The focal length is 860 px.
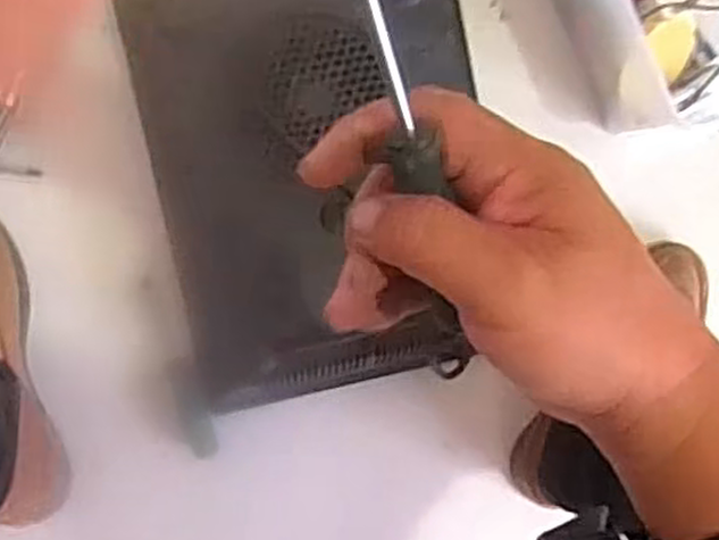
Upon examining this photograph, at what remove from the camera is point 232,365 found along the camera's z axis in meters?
0.684

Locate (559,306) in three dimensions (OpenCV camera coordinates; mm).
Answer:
(57, 11, 247)

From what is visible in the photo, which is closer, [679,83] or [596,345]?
[596,345]

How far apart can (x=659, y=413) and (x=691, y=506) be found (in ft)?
0.111

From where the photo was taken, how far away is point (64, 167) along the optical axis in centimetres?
70.2

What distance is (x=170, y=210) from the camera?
0.698 metres

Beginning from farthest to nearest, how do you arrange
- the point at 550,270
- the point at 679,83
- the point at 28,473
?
the point at 679,83 > the point at 28,473 > the point at 550,270

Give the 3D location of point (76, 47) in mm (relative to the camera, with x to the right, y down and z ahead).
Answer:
(-222, -173, 685)

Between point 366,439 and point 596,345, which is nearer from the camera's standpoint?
point 596,345

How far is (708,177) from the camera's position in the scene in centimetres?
77.6

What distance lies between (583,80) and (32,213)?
0.475 metres

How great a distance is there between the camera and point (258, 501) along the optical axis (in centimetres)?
75.6

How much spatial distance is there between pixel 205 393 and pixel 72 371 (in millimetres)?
113

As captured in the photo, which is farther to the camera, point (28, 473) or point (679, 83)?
point (679, 83)

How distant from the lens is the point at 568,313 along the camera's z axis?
24.7cm

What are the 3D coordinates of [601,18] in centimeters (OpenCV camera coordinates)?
(18.8, -19.3, 67.8)

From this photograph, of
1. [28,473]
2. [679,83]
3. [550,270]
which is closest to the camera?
[550,270]

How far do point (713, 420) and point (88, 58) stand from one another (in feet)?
1.898

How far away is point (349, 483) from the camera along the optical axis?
0.757 metres

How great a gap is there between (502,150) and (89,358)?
20.61 inches

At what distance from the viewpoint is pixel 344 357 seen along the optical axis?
67.3 centimetres

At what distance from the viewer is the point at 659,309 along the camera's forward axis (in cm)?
26.0

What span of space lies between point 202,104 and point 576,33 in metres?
0.321
